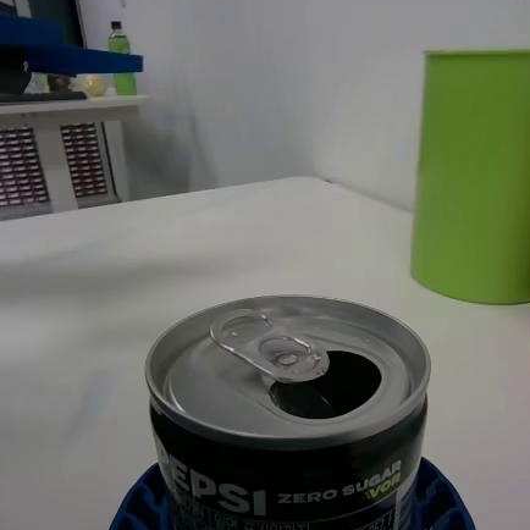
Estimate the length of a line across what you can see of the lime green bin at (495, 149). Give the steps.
Actual size: about 21.5 cm
Edges: (488, 301), (507, 52)
Size in pixels = sqrt((507 - 488)^2 + (301 - 52)^2) = 250 px
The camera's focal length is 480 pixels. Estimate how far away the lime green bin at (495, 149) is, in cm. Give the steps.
Distance from the camera = focal length * actual size / size in pixels = 480 * 21.5 / 250 = 41.3 cm
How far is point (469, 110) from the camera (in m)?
0.40
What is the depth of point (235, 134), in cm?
127.2
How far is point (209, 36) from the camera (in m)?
1.26
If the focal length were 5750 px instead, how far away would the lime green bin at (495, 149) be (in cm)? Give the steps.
Distance from the camera = focal length * actual size / size in pixels = 5750 * 21.5 / 250 = 494.5 cm
